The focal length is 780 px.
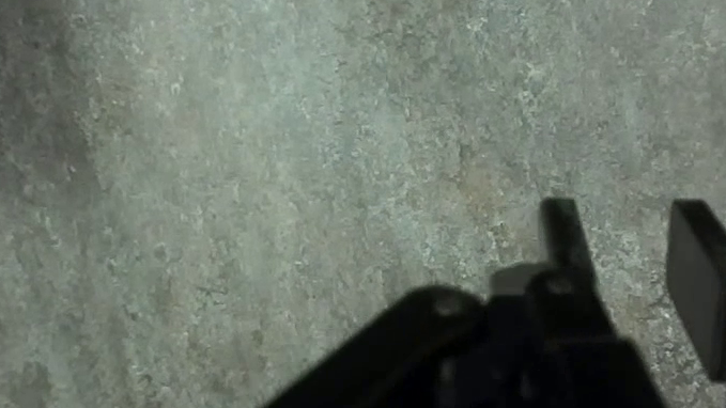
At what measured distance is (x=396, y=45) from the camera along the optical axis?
1.038m

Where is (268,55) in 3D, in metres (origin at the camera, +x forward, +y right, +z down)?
(1.127, -0.131, -0.212)

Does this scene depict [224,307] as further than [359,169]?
Yes

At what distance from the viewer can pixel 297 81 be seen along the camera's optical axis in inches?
44.17

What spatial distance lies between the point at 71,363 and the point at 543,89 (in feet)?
3.332

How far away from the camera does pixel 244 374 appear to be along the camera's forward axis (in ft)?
4.435

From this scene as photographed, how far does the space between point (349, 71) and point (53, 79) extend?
52.0cm

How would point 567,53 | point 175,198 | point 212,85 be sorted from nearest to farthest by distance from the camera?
point 567,53, point 212,85, point 175,198

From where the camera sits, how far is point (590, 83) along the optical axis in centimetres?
95.2

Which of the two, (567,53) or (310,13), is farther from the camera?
(310,13)

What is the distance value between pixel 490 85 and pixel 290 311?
498 mm

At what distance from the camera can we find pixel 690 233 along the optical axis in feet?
0.480

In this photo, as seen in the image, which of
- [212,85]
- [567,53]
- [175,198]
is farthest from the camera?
[175,198]

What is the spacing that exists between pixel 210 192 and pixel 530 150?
20.27 inches

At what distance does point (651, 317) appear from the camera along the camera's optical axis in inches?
39.98

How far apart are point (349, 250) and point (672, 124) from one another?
1.647 ft

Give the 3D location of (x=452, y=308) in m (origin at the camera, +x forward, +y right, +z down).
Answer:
(0.120, 0.014, 0.016)

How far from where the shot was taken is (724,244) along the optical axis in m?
0.137

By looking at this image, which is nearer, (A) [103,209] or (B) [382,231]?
(B) [382,231]

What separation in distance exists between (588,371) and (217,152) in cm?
115.5

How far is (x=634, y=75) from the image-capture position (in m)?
0.928

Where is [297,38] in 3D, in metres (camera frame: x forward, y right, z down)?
(1.099, -0.089, -0.230)

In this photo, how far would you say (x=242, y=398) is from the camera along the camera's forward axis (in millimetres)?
1373
